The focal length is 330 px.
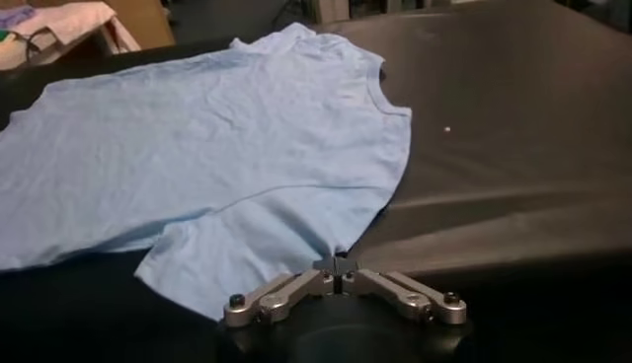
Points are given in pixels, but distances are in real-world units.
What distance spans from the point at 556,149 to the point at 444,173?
121 mm

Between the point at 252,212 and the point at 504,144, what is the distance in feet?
0.896

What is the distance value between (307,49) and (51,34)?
82.9cm

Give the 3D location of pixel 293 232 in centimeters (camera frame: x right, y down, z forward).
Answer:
(-2.2, 4.0, 28.8)

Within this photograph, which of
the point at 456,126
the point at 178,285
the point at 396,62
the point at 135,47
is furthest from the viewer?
the point at 135,47

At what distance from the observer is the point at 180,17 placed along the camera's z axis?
3632 millimetres

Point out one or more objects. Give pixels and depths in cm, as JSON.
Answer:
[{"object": "shirt", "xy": [218, 149], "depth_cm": 38.7}]

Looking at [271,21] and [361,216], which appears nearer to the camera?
[361,216]

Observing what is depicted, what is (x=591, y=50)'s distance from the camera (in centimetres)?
46.2

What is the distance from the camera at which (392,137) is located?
37.0 cm

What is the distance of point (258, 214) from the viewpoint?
0.306 metres

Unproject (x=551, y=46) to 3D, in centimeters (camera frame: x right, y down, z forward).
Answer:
(35.2, -21.1, 48.5)

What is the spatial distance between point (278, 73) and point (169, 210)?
0.293 meters

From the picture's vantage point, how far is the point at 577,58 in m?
0.452

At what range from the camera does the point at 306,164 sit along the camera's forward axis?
1.145ft

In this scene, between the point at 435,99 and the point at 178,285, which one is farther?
the point at 435,99

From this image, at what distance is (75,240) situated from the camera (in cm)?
30.3

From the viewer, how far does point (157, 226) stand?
30.8 centimetres
